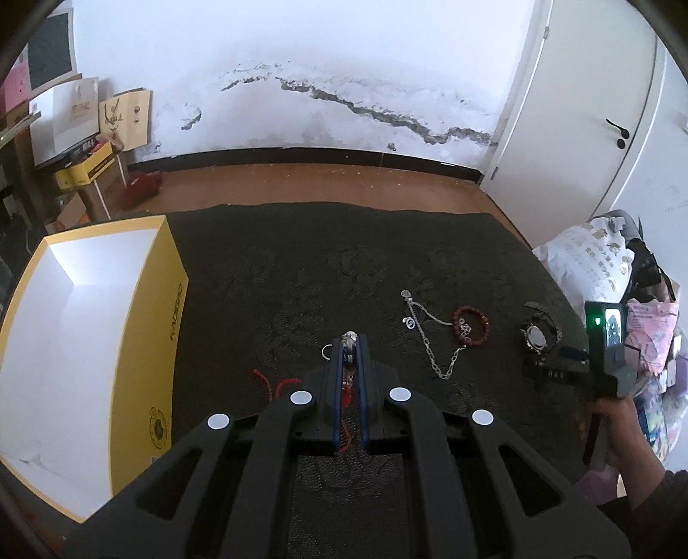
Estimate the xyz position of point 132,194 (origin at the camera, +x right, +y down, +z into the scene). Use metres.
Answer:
(-1.130, -0.448, 1.013)

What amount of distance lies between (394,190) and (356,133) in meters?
0.42

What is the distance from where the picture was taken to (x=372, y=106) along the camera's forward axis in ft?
4.24

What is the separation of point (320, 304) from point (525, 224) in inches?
64.00

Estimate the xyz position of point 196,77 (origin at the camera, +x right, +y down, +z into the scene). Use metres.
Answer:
(-0.790, -1.072, 0.923)

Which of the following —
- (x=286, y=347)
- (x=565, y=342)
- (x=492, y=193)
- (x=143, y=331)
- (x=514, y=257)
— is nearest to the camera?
(x=143, y=331)

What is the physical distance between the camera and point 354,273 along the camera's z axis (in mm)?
365

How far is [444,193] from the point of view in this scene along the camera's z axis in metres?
1.54

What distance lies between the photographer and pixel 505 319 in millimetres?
353

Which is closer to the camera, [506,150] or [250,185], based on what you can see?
[250,185]

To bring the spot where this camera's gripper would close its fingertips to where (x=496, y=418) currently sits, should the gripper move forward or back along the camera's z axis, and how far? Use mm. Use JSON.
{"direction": "back", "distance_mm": 67}

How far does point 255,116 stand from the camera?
1208 millimetres

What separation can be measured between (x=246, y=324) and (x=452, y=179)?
6.090 feet

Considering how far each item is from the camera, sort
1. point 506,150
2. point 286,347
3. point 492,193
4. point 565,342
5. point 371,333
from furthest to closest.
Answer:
1. point 492,193
2. point 506,150
3. point 565,342
4. point 371,333
5. point 286,347

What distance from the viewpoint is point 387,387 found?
0.280 feet

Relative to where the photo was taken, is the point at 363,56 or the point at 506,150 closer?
the point at 363,56

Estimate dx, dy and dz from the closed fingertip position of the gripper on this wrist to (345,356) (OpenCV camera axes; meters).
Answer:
(0.000, 0.000, -0.017)

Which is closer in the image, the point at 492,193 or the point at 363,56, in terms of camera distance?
the point at 363,56

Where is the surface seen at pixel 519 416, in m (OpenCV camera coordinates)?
(0.224, 0.177, 0.249)

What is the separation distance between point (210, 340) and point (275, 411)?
0.23m

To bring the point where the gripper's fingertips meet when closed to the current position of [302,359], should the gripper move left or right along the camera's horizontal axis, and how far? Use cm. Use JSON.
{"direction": "left", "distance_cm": 4.5}

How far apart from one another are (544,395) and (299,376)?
0.34 m

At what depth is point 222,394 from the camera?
23.0cm

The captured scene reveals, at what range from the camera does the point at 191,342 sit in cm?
25.9

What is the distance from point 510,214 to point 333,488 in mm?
1828

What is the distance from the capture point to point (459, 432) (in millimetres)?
67

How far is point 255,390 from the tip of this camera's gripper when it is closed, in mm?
163
